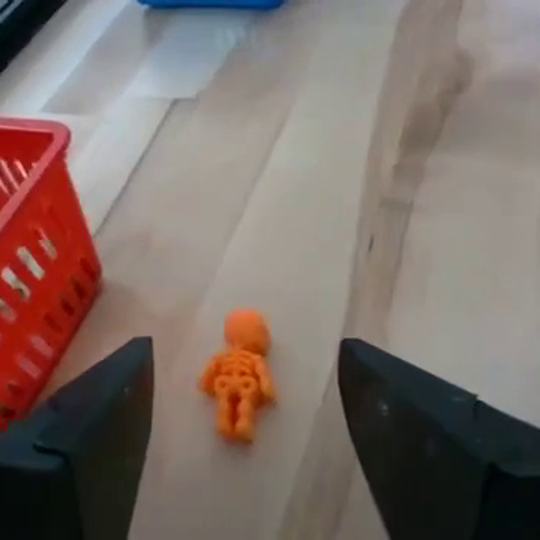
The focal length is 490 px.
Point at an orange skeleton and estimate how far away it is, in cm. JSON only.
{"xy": [236, 386], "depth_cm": 12.5}
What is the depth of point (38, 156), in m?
0.138
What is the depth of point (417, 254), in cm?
14.3
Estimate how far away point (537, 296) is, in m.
0.127
